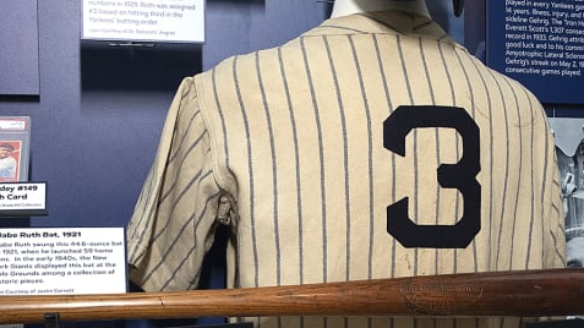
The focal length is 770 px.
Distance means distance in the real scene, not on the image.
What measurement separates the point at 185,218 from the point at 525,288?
20.7 inches

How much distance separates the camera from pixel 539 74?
1524mm

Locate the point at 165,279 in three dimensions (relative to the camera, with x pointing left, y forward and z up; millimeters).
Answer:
(199, 1221, -185)

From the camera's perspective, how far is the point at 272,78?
1.17m

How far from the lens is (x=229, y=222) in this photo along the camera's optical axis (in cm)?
119

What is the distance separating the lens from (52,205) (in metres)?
1.40

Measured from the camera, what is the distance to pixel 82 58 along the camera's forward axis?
1401mm

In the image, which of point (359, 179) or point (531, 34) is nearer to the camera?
point (359, 179)

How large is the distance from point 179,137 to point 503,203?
1.71 feet

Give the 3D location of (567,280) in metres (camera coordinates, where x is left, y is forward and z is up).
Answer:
(-0.43, 1.15, -0.18)

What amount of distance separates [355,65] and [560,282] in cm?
46

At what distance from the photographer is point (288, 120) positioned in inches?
45.0

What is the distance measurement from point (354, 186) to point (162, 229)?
1.02ft

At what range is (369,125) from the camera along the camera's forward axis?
1.15 meters

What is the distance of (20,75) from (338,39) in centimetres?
56

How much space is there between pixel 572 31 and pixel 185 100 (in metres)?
0.82

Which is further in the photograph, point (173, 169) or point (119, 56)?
point (119, 56)

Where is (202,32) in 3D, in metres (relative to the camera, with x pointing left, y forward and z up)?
(0.15, 1.32, 0.22)

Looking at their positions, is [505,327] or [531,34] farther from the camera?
[531,34]

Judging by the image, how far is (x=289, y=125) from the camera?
1.14m

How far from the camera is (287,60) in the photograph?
119 cm
